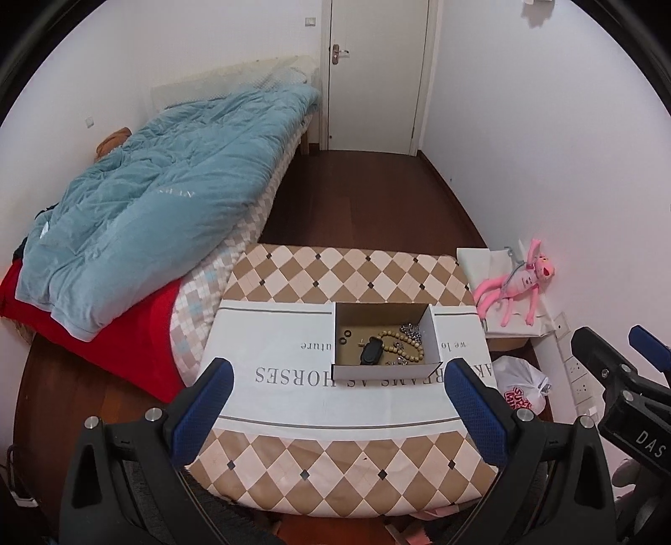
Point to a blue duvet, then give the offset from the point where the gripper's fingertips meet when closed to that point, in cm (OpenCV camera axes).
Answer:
(159, 201), offset (-40.5, -22.4, 33.3)

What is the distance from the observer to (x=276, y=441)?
35.0cm

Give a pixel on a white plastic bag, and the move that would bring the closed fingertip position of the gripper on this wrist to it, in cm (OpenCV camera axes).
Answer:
(520, 390), offset (61.8, 32.2, 52.2)

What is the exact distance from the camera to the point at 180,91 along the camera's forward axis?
1.455m

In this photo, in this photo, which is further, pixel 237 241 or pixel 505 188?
pixel 505 188

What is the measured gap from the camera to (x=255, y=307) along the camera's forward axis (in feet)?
1.699

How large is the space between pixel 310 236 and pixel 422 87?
173.6cm

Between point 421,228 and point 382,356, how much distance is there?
1183mm

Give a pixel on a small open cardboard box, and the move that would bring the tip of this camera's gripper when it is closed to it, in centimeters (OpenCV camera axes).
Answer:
[434,336], offset (16.6, 5.3, 28.2)

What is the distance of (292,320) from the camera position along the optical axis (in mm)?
501

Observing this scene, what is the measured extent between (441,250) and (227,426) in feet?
4.315

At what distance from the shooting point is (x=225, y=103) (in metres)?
1.365

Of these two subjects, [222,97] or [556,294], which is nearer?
[556,294]

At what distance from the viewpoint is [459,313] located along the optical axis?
0.524 meters

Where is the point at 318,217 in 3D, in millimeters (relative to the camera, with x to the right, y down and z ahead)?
(-114, -394, 1478)

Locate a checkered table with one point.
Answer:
[336,273]

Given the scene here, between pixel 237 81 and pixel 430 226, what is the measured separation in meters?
1.892

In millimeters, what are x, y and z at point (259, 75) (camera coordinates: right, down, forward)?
(-626, -1679, 1484)

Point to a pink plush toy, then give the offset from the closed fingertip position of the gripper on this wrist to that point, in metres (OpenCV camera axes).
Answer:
(520,285), offset (0.712, -0.031, 0.688)

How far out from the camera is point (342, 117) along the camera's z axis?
76.46 inches

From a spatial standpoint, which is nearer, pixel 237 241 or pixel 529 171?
pixel 237 241

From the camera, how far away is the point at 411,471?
0.319 m

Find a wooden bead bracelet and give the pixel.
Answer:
(401, 351)
